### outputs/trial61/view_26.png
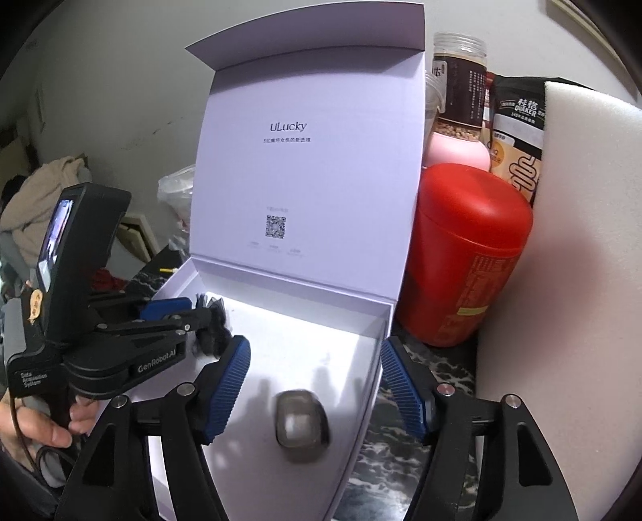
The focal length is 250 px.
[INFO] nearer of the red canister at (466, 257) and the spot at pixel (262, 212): the red canister at (466, 257)
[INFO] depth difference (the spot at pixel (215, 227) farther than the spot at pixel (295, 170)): 4.1 cm
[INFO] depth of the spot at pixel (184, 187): 23.8 cm
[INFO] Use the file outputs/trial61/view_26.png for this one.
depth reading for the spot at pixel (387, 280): 19.0 cm
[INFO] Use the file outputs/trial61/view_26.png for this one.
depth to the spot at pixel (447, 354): 21.3 cm
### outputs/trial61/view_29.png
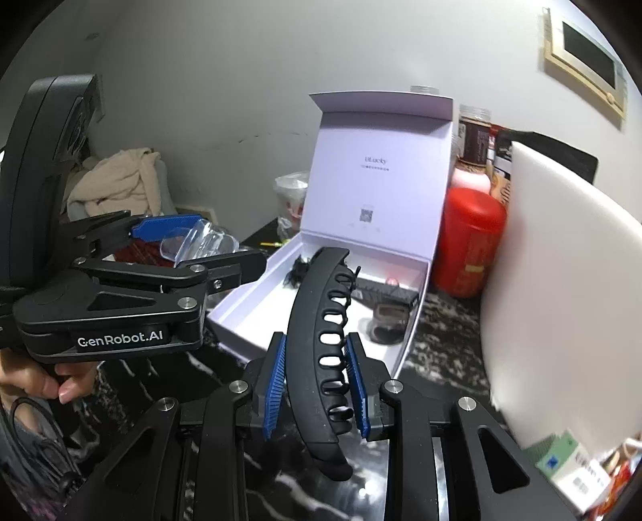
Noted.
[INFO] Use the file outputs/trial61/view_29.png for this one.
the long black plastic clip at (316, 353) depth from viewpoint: 10.9 cm
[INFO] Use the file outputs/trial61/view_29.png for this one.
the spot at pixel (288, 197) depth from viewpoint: 42.8 cm
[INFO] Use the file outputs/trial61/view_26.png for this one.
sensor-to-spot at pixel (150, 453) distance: 14.4 cm
